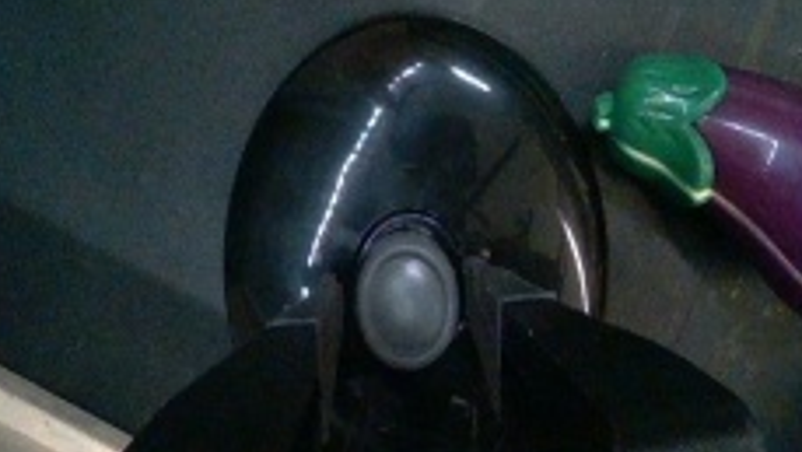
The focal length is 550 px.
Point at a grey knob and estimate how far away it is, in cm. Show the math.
Location: (408, 299)
Edges: (358, 301), (457, 301)
Span in the image = 457 - 358 = 99 px
True span: about 2.5 cm
Depth = focal length * true span / span in the image = 550 * 2.5 / 99 = 13.9 cm
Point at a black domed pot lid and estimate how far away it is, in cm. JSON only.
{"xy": [401, 152], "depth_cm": 15.0}
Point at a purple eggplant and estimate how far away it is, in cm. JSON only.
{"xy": [747, 148], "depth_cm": 12.8}
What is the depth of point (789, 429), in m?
0.161
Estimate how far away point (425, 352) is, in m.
0.140
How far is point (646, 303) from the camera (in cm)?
16.0
